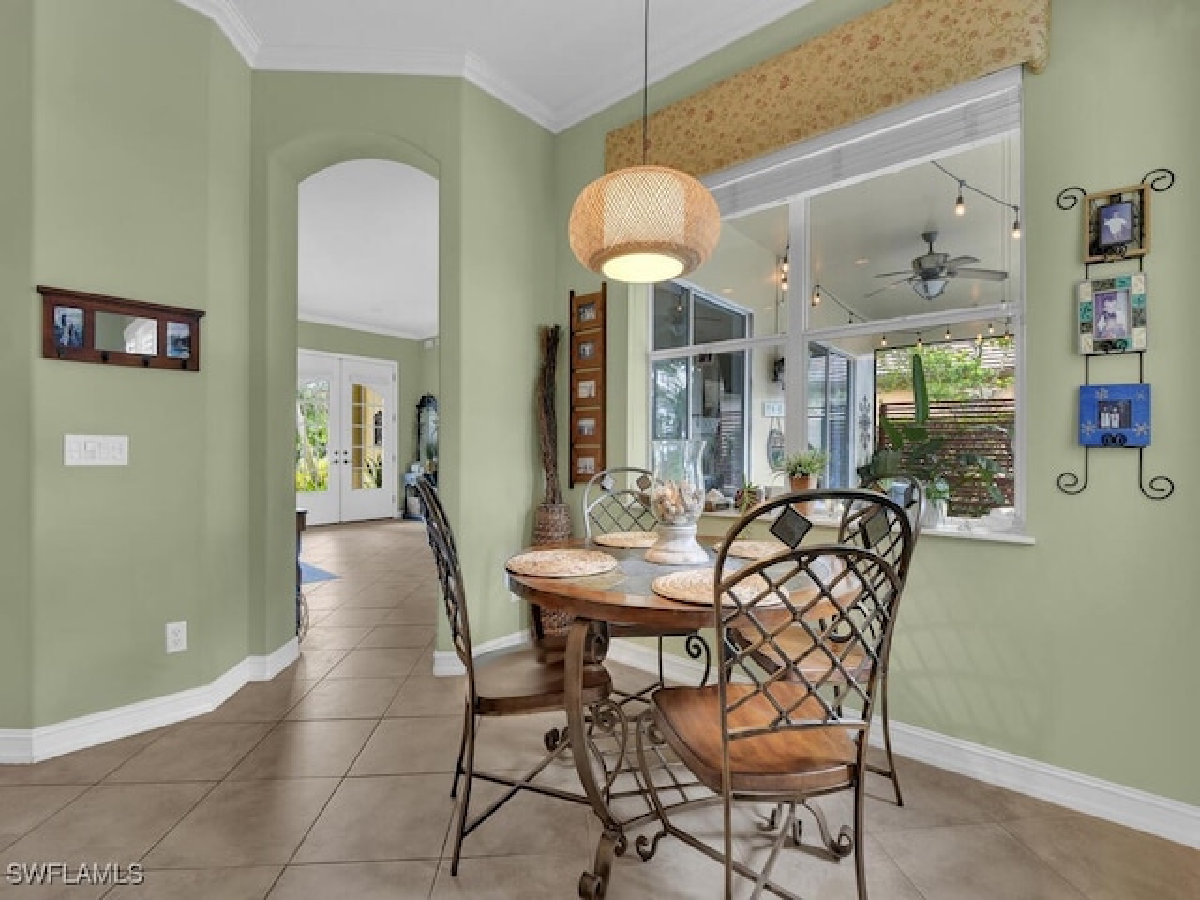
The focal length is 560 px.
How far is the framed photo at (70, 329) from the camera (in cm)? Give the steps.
Opposite edges: (69, 306), (69, 347)
True span ~ 15.7 cm
Span in the image = 347 - 306 = 41 px
Distance = focal length * true span / span in the image = 560 * 15.7 / 41 = 214.4 cm
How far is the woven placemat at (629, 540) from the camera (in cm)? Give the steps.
Opposite edges: (592, 539), (657, 539)
True span ~ 24.9 cm
Span in the image = 657 - 592 = 65 px
Distance = focal length * true span / span in the image = 560 * 24.9 / 65 = 214.5 cm
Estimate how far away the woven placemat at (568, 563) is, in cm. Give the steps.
Opposite edges: (505, 566), (617, 560)
True span ~ 34.5 cm
Span in the image = sqrt((617 - 505)**2 + (566 - 560)**2) = 112 px
Distance = focal length * true span / span in the image = 560 * 34.5 / 112 = 172.5 cm
